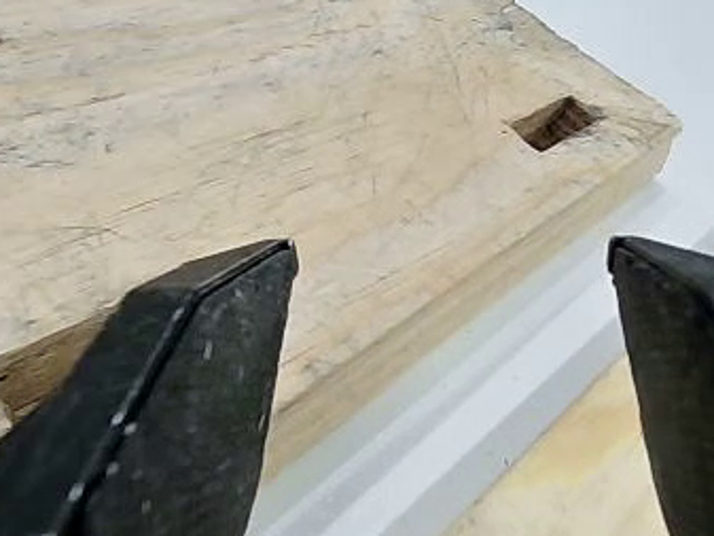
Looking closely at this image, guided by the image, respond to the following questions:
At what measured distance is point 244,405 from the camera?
8.7cm

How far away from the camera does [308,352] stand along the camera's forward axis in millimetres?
125

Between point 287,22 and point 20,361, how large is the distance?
121 millimetres

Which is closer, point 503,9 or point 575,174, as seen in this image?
point 575,174

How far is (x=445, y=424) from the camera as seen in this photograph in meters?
0.154

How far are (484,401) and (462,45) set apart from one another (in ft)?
0.384

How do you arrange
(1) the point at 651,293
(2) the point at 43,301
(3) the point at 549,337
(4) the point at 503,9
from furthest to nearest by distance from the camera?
(4) the point at 503,9, (3) the point at 549,337, (2) the point at 43,301, (1) the point at 651,293

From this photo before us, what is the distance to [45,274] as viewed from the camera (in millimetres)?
126

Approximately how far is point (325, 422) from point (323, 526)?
0.020 metres

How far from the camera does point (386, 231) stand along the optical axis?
0.483ft

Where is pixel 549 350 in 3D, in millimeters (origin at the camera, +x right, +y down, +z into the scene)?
(53, 23, 172)

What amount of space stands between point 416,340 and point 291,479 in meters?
0.038

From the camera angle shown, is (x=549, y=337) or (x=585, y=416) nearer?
(x=585, y=416)

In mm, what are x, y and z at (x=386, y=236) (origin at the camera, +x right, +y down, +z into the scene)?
(7, -7, 147)

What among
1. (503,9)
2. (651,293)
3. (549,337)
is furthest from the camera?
(503,9)

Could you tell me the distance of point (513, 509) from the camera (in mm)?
121

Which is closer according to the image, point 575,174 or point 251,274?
point 251,274

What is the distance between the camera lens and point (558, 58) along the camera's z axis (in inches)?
8.44

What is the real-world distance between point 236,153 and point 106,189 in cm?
2.8

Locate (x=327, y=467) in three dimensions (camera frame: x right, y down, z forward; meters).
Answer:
(-0.006, 0.042, 0.143)

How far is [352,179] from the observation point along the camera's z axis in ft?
0.512

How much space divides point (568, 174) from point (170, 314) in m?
0.133

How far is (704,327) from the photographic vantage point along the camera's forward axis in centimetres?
6.4
